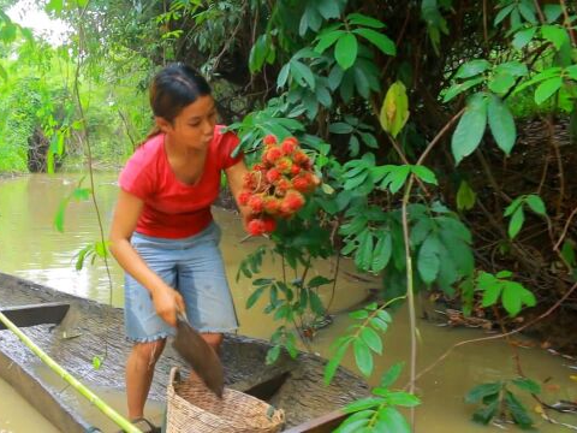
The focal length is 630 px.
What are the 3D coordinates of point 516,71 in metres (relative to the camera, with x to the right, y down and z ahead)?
(0.51, -0.32, 1.45)

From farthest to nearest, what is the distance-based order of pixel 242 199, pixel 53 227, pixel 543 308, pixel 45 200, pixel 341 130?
1. pixel 45 200
2. pixel 53 227
3. pixel 543 308
4. pixel 341 130
5. pixel 242 199

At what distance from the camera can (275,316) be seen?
255 cm

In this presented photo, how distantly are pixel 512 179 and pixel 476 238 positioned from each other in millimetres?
350

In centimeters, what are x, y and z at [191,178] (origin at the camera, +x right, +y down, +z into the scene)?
(-33, -13, 214)

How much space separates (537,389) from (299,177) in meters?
1.36

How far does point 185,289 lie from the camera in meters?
2.35

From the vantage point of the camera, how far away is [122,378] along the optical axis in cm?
304

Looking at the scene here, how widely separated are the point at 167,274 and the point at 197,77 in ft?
2.40

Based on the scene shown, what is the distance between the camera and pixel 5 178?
14.0 metres

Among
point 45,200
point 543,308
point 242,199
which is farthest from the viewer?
point 45,200

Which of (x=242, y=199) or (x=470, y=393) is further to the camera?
(x=470, y=393)

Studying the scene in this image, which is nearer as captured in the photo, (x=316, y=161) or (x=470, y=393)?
(x=316, y=161)

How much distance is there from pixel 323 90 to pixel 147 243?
825 millimetres

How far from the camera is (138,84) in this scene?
6.30 metres

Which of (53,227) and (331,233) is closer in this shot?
(331,233)

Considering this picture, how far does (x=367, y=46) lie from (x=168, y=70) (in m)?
0.68

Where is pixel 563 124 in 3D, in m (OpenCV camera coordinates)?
(1.55, -0.52, 3.67)

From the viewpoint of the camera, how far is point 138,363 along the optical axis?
2272 millimetres

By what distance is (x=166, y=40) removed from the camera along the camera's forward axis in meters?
5.20

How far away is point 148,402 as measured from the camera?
2785mm

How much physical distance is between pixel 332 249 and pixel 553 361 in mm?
1494

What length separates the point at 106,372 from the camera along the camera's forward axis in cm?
314
